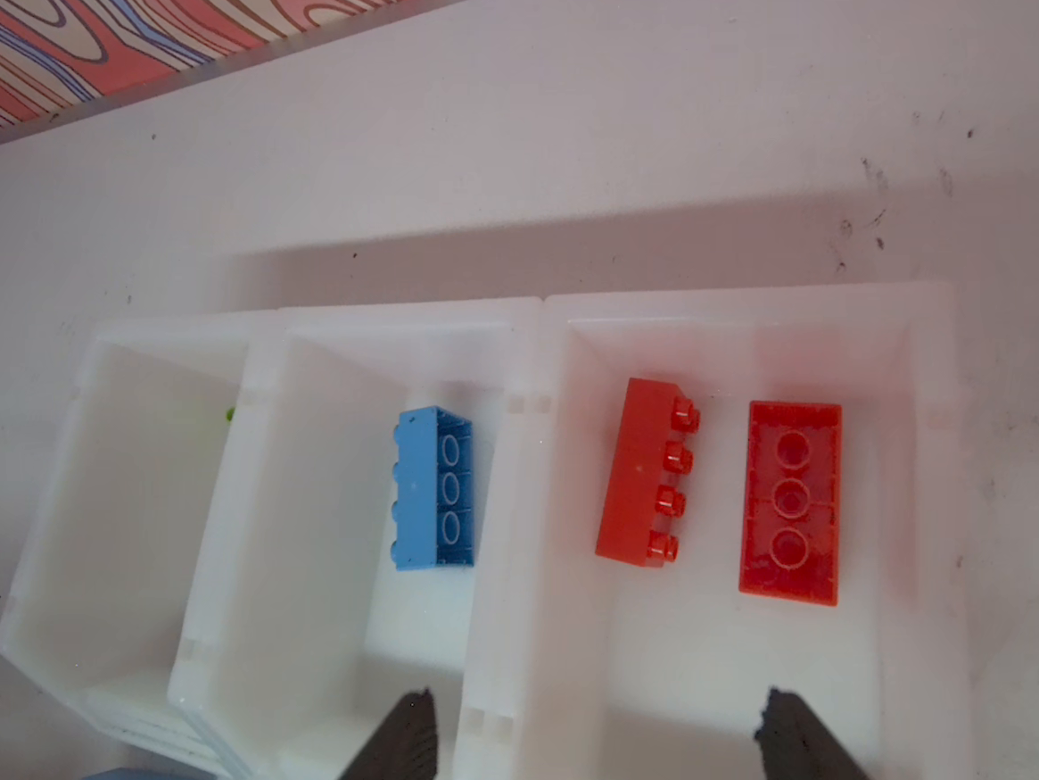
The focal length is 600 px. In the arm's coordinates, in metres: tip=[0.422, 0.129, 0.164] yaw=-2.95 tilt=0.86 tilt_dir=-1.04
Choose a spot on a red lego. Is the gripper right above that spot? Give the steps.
Red lego: at (787, 564)
Spot straight below the gripper: (725, 654)
Gap right in the image ≈ 0.027 m
Gap up in the image ≈ 0.029 m
Image right, in the arm's axes = (cos(yaw), sin(yaw)) = (cos(-2.95), sin(-2.95)) = (-0.982, -0.190)
Image up, in the arm's axes = (-sin(yaw), cos(yaw)) = (0.190, -0.982)
Move = gap right × image right + gap up × image up = 0.027 × (-0.982, -0.190) + 0.029 × (0.190, -0.982) = (-0.021, -0.034) m
Goal = tip + move = (0.422, 0.129) + (-0.021, -0.034) = (0.401, 0.095) m
Length of the move = √((-0.021)² + (-0.034)²) = 0.040 m
Lined up (within 0.02 m)? 0.040 ≥ 0.02, so no
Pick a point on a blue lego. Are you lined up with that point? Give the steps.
Blue lego: at (437, 509)
Spot straight below the gripper: (725, 654)
Gap right in the image ≈ -0.109 m
Gap up in the image ≈ 0.053 m
Image right, in the arm's axes = (cos(yaw), sin(yaw)) = (cos(-2.95), sin(-2.95)) = (-0.982, -0.190)
Image up, in the arm's axes = (-sin(yaw), cos(yaw)) = (0.190, -0.982)
Move = gap right × image right + gap up × image up = -0.109 × (-0.982, -0.190) + 0.053 × (0.190, -0.982) = (0.117, -0.031) m
Goal = tip + move = (0.422, 0.129) + (0.117, -0.031) = (0.539, 0.098) m
Length of the move = √(0.117² + (-0.031)²) = 0.121 m
Lined up (within 0.02 m)? 0.121 ≥ 0.02, so no
